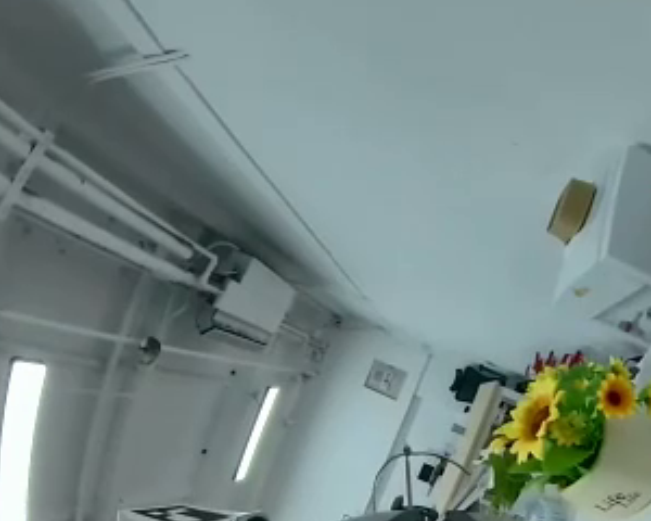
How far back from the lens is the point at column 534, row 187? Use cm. 84
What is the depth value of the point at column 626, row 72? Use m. 0.41
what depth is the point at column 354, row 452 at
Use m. 3.63
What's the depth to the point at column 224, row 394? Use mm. 3630
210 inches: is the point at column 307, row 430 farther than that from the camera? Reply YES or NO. NO.
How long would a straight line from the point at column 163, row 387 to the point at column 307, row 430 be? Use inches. 75
